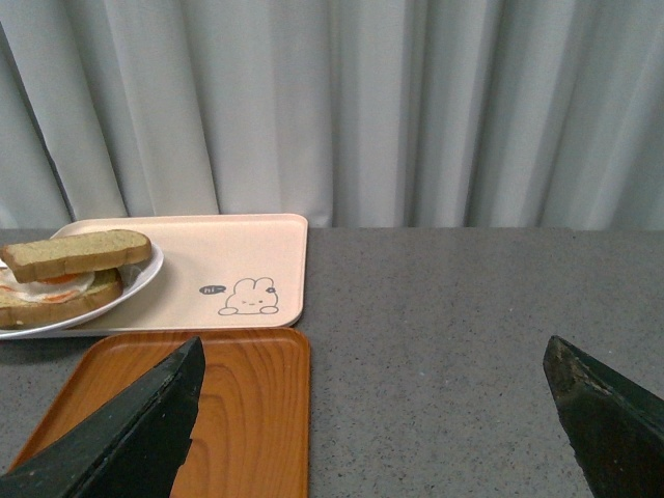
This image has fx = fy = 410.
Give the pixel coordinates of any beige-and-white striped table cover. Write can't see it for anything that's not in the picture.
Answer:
can't see it
